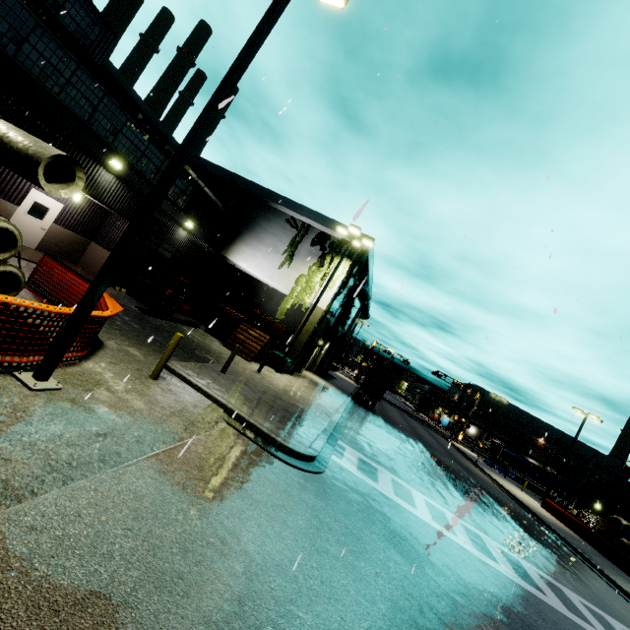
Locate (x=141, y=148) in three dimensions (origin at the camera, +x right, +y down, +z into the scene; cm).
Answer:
(-822, -790, 1491)

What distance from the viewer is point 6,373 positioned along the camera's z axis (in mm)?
5148

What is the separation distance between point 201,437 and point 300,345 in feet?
46.3

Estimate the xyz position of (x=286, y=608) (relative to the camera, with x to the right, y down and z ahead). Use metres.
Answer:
(-0.36, 3.72, 3.99)

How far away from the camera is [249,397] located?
11.0 meters

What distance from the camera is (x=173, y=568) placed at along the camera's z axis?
3666 millimetres

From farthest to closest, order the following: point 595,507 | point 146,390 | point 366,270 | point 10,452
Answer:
point 595,507
point 366,270
point 146,390
point 10,452

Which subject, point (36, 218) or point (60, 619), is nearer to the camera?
point (60, 619)

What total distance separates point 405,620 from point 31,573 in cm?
517

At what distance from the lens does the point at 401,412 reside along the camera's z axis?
50562 mm

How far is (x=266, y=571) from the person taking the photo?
4.38 m

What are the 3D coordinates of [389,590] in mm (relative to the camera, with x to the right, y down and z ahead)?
(1299, 4807, 5504)

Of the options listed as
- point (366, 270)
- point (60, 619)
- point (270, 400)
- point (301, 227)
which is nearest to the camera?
point (60, 619)

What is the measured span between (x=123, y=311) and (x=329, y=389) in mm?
16609

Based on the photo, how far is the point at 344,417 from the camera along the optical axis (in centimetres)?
1834

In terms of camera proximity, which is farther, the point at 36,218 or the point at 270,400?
the point at 36,218

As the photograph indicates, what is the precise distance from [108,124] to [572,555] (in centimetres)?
3136

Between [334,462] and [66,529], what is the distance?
26.3 ft

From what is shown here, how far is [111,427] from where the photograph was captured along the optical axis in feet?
17.5

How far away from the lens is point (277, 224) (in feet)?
76.6

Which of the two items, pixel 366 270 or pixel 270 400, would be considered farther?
pixel 366 270

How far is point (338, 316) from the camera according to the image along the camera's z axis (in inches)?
1165

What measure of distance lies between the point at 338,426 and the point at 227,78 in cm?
1387
